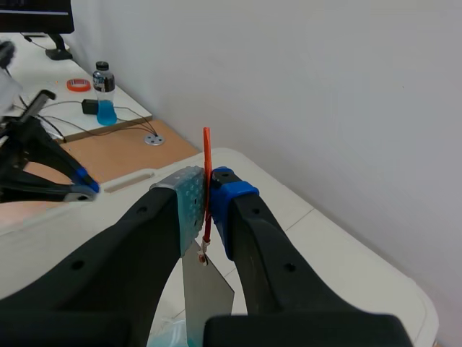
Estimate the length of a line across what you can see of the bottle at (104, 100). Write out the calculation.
Real span ≈ 22.7 cm
Edge pixels: (103, 61), (106, 125)
Span in the image = √((106 − 103)² + (125 − 61)²) = 64 px
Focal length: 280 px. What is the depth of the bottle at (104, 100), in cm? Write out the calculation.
Depth = focal length × real span / span in the image = 280 × 22.7 / 64 = 99.3 cm
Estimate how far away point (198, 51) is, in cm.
86.6
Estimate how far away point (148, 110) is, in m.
1.198
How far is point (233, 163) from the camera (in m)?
0.669
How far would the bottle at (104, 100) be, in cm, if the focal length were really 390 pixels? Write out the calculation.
Depth = focal length × real span / span in the image = 390 × 22.7 / 64 = 138.3 cm
